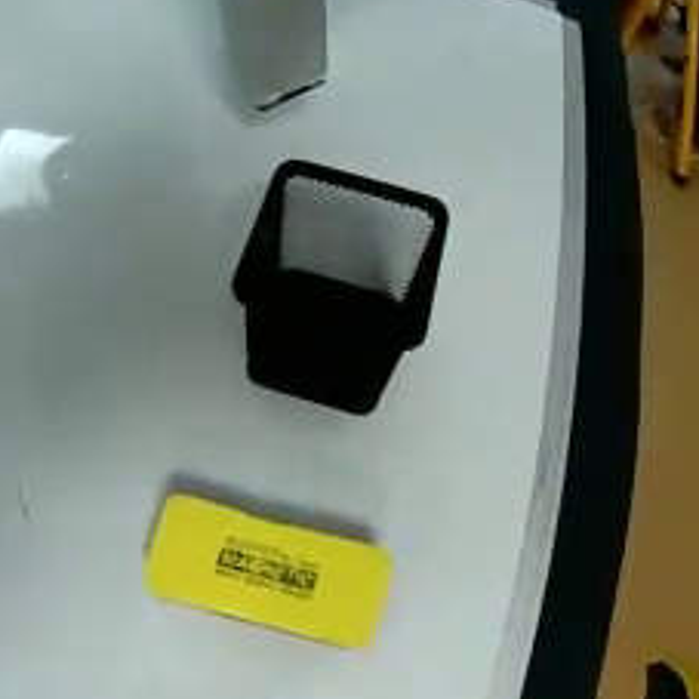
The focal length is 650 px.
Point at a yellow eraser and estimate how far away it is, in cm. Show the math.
Pixel: (247, 568)
Edges: (151, 540), (383, 602)
Size in pixels = √((383 − 151)² + (602 − 540)²) = 240 px
Physical size ≈ 11.0 cm
Depth = focal length × physical size / size in pixels = 650 × 11.0 / 240 = 29.8 cm
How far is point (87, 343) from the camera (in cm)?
35.1
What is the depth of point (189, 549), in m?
0.29
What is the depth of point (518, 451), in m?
0.34
